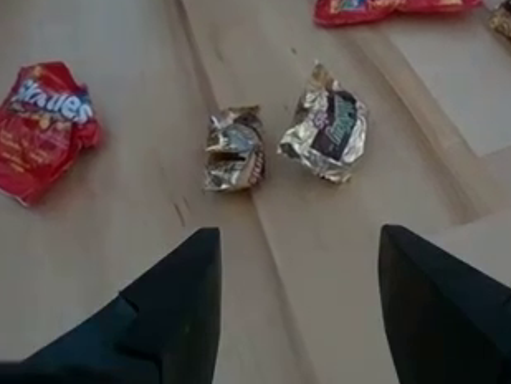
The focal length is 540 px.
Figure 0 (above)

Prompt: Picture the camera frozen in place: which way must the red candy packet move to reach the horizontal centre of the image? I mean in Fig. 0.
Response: Right

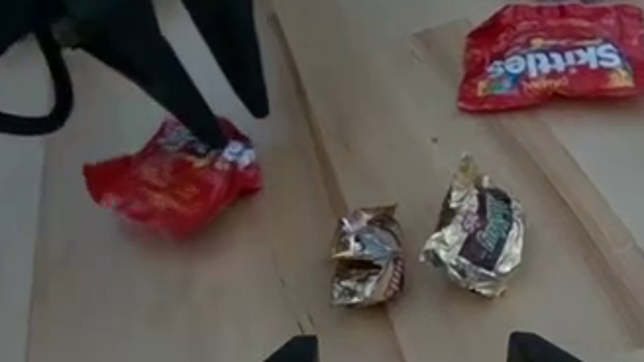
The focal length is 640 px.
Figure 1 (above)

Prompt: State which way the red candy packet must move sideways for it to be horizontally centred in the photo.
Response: Right

